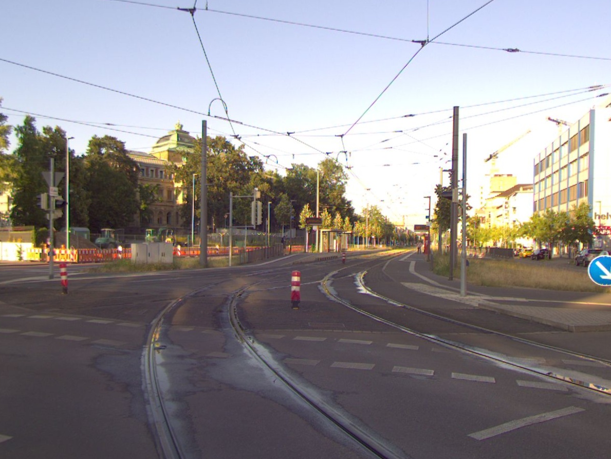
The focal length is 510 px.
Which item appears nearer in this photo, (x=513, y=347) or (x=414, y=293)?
(x=513, y=347)

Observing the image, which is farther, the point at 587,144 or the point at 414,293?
the point at 587,144

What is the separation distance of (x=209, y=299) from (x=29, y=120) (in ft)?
238

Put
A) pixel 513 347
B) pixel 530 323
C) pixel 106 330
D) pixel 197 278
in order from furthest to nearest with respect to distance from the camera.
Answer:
pixel 197 278
pixel 530 323
pixel 106 330
pixel 513 347

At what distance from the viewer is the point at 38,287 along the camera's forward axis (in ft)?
45.2

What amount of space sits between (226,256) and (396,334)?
26.4 meters

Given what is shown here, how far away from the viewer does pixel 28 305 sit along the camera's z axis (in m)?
10.7

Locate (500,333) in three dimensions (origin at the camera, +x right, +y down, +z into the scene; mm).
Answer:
(3190, 1643, 8329)

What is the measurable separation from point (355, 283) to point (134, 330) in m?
10.1

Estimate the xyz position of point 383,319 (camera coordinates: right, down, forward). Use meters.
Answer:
(1.46, 1.63, 9.58)

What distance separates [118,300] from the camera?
37.1 feet

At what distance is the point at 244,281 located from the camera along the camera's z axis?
1770 cm

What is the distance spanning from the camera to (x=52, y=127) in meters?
78.1

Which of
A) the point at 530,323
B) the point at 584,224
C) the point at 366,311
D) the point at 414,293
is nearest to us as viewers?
the point at 530,323

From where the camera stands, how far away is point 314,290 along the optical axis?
47.7 ft

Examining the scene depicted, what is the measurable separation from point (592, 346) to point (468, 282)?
35.7 ft

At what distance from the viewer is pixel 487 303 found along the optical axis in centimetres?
1158

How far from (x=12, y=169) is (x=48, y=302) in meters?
55.6

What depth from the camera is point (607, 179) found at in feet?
207

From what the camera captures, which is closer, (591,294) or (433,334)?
(433,334)

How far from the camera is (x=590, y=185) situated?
6350 centimetres

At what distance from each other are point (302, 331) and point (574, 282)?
1492 cm

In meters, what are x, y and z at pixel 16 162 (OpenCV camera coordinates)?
(-34.23, -7.56, 59.04)
